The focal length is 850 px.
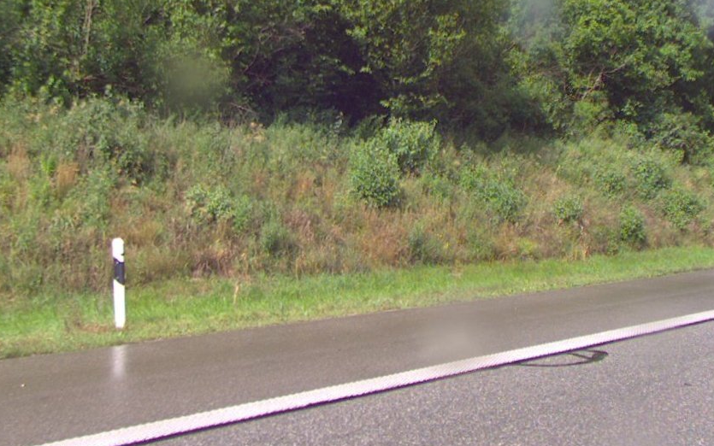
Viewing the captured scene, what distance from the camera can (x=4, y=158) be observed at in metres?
13.7

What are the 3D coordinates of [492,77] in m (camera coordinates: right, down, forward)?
(4.56, -4.80, 29.28)

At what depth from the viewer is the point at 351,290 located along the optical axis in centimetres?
1412

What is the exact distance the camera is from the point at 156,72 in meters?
18.5

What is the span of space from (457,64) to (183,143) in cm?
824

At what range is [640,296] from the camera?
1243 cm

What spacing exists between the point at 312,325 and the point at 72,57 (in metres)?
11.5

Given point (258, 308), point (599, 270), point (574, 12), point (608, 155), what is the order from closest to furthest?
point (258, 308) < point (599, 270) < point (608, 155) < point (574, 12)

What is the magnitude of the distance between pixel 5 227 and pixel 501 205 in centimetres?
1158

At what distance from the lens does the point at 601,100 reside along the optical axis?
99.6 ft

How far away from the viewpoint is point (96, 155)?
565 inches

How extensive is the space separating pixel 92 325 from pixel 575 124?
70.9ft

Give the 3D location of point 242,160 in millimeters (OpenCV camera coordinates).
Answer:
(-2370, -1233, 17229)

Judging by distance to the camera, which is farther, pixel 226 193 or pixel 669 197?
pixel 669 197

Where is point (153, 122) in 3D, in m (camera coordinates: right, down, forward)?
(-4.41, -2.09, 17.95)

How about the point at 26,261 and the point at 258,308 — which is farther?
the point at 26,261

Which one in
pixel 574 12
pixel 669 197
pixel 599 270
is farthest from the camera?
pixel 574 12

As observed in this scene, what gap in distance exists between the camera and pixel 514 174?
71.7 ft

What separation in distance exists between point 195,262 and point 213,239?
0.67 m

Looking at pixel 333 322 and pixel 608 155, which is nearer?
pixel 333 322

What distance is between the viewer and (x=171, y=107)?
18.8m

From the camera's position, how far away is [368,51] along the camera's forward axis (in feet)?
74.9

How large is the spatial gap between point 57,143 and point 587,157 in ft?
55.6
